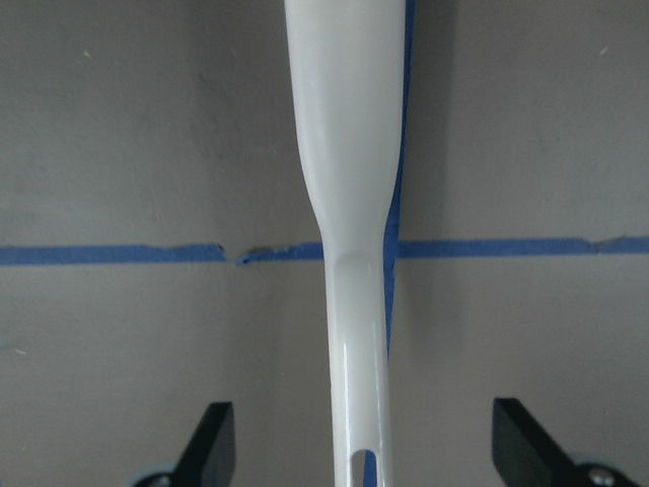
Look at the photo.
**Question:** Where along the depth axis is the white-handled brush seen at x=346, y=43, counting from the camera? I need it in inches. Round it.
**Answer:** 6 inches

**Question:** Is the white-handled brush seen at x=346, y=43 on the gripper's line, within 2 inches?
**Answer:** no

